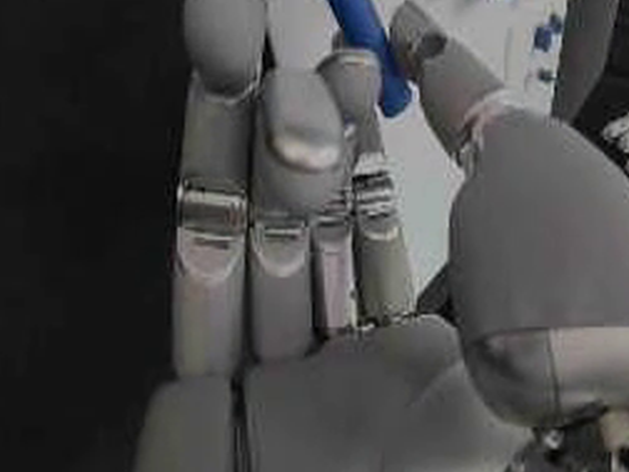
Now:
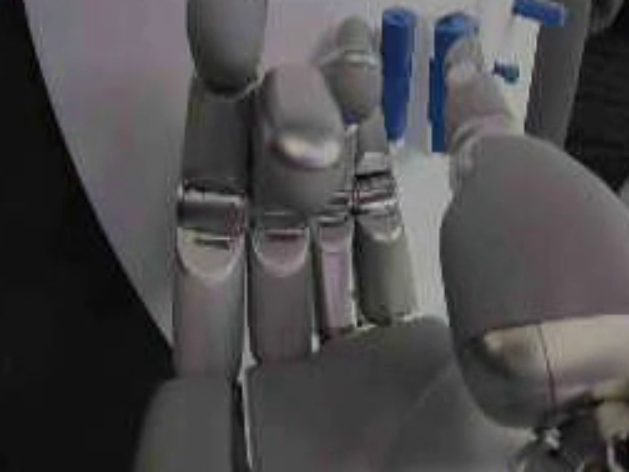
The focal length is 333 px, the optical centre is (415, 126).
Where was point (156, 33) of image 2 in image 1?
out of view
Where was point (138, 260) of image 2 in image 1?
[269, 32]
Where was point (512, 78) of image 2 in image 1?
out of view
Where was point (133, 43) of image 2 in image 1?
out of view
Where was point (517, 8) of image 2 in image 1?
out of view
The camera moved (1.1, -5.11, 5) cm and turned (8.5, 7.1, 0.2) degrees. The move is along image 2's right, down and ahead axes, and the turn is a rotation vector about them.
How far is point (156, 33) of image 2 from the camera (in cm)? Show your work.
In image 1: out of view, so can't triangulate
Depth by eye ≈ 8.0 cm
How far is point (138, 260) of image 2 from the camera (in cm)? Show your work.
In image 1: (269, 32)
Lens distortion: too large to triangulate
Depth by eye ≈ 8.8 cm
